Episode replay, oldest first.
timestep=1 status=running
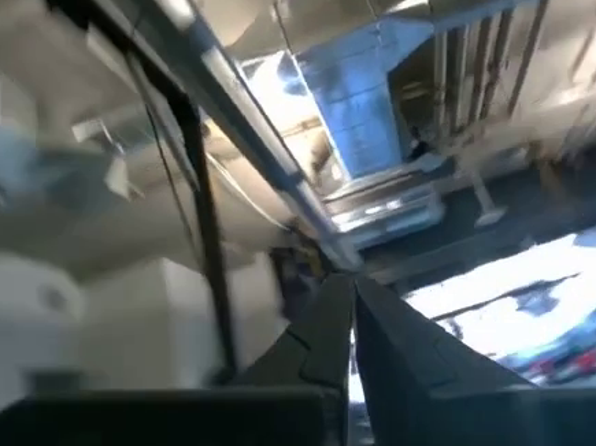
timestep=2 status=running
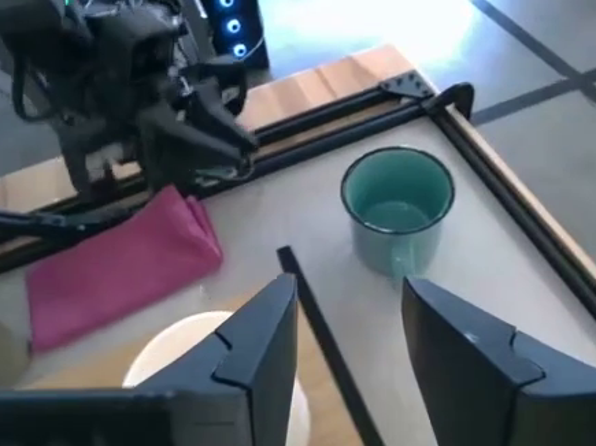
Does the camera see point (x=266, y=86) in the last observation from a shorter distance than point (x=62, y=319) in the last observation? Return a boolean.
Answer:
false
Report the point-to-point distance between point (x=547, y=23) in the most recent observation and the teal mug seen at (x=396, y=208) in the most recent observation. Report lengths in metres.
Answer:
2.12
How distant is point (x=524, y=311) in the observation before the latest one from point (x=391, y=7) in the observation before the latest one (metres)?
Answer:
3.72
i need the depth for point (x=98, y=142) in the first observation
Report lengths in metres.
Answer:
2.54
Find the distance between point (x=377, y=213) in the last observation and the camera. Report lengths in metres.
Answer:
0.52
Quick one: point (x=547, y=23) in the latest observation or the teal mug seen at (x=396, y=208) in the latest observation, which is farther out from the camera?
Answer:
point (x=547, y=23) in the latest observation
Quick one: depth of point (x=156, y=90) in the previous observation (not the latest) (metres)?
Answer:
0.99
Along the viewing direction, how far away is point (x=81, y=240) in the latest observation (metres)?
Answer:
0.58
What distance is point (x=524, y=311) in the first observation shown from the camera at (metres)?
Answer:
4.61
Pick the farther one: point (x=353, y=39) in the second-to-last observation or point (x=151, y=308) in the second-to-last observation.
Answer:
point (x=151, y=308) in the second-to-last observation
